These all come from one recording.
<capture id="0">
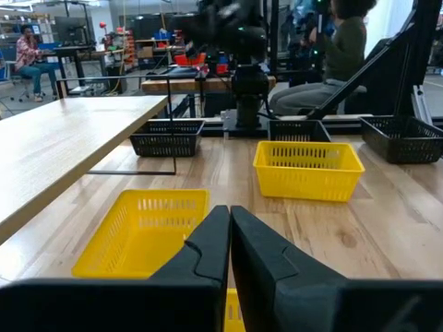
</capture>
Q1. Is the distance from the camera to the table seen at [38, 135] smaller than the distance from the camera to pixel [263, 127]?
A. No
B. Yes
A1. B. Yes

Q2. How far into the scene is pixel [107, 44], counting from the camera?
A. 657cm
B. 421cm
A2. B. 421cm

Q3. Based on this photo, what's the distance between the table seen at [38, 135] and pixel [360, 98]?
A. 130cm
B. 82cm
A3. B. 82cm

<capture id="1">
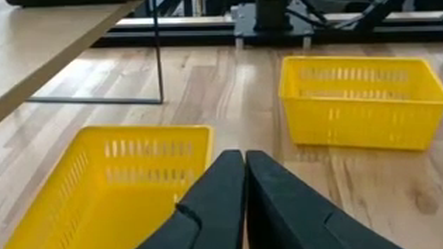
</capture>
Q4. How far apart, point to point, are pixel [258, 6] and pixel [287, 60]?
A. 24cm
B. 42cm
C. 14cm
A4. A. 24cm

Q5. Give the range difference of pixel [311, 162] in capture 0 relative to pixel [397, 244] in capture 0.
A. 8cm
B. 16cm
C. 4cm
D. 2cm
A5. B. 16cm

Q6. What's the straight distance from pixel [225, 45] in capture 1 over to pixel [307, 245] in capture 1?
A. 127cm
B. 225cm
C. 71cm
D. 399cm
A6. C. 71cm

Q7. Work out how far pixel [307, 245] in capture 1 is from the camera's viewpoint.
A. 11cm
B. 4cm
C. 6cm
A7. C. 6cm

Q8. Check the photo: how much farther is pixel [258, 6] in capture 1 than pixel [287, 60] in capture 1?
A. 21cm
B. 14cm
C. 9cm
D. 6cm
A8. A. 21cm

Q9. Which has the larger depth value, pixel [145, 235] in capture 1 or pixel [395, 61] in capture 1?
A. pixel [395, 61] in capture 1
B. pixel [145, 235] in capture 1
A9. A. pixel [395, 61] in capture 1

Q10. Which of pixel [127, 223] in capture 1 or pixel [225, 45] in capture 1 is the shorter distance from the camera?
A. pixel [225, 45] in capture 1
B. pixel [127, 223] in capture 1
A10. B. pixel [127, 223] in capture 1

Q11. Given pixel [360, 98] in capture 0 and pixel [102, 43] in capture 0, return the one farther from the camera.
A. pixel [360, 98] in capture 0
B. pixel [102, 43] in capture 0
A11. B. pixel [102, 43] in capture 0

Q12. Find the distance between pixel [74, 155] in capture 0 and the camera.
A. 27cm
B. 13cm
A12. A. 27cm

